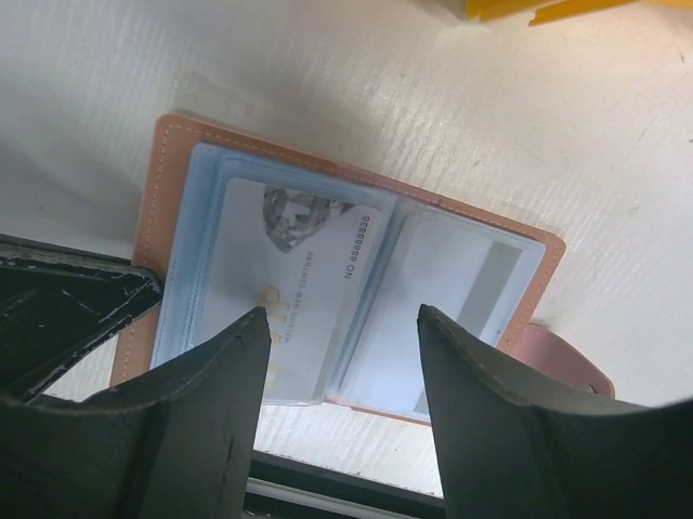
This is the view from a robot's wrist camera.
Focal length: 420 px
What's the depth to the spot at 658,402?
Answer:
21.2 centimeters
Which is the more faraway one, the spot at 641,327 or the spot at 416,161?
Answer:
the spot at 641,327
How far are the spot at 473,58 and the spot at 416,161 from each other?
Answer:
3.8 centimeters
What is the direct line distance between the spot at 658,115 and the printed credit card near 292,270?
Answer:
14.6 centimeters
